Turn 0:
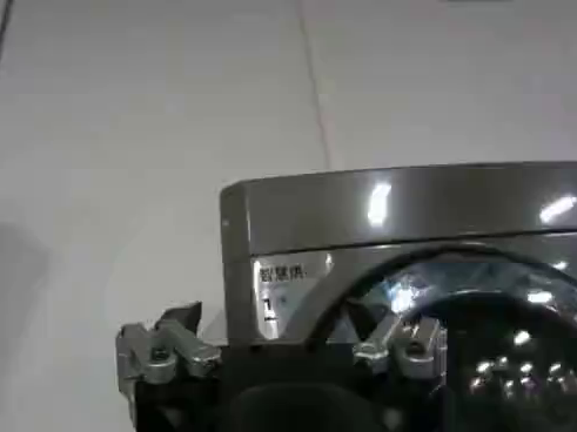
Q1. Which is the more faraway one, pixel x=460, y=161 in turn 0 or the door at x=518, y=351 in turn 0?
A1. pixel x=460, y=161 in turn 0

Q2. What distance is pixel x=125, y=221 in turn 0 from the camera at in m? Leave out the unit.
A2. 1.48

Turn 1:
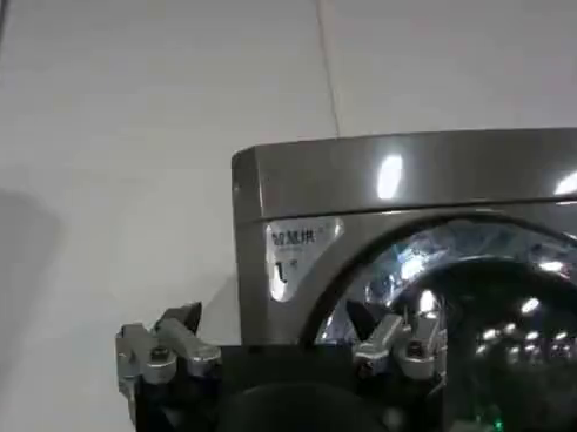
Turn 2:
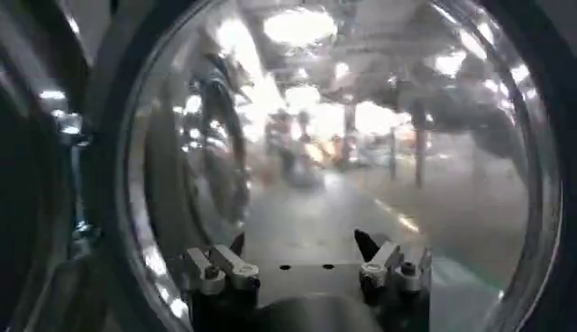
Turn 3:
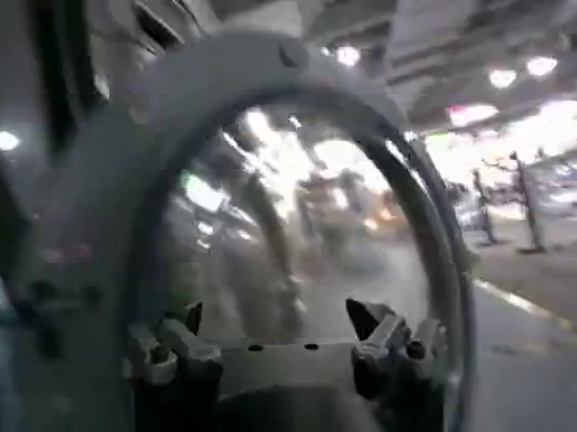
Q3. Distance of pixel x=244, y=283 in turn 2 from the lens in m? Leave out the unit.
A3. 0.13

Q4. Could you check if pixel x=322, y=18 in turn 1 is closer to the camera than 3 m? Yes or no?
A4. Yes

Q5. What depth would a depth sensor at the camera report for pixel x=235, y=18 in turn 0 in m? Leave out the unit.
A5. 2.06

